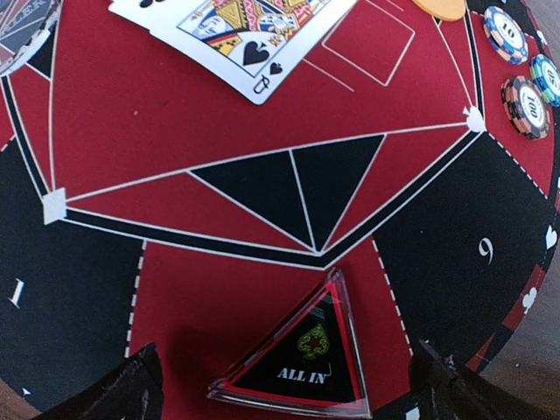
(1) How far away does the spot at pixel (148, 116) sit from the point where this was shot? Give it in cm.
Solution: Around 10.6 centimeters.
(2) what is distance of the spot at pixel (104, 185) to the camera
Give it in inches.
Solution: The camera is 4.0 inches from the spot at pixel (104, 185).
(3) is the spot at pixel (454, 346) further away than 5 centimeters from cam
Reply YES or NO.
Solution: YES
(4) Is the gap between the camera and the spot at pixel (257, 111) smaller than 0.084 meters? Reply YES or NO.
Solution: NO
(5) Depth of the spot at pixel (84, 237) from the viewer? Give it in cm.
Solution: I'd estimate 9.9 centimeters.
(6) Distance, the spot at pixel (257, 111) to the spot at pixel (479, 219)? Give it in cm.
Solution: About 11.5 centimeters apart.
